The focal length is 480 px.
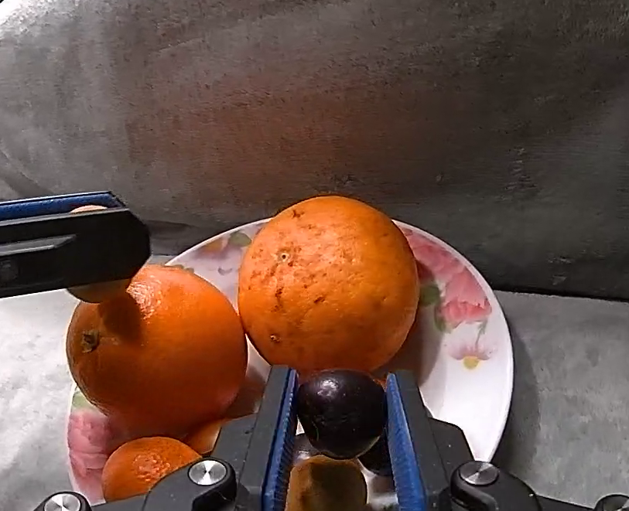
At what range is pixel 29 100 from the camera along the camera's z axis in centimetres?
25.3

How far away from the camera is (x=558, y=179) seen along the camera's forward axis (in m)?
0.169

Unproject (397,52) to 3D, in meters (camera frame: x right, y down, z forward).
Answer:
(0.030, -0.074, 0.162)

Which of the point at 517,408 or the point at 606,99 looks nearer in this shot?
the point at 606,99

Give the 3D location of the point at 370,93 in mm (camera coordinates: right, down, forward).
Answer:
(21, -63, 176)

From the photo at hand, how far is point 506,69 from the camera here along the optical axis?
15.0 cm

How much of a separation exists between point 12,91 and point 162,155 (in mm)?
135

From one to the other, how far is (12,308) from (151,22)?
0.232 meters

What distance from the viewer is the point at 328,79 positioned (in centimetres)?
17.8

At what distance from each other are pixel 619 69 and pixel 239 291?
0.163 metres

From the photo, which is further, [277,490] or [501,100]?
[501,100]

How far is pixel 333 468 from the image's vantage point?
12.5 centimetres

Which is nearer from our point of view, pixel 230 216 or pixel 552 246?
pixel 552 246

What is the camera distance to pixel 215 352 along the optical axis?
157mm

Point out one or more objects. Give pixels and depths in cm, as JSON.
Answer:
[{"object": "brown longan", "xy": [326, 497], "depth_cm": 12.0}, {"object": "white floral plate", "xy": [480, 346], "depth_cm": 16.1}, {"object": "large grey cushion", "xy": [488, 45], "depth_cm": 14.7}, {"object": "dark purple plum", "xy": [341, 412], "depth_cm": 10.9}]

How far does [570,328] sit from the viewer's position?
183mm

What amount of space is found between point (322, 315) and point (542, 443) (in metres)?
0.093

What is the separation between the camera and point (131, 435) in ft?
0.574
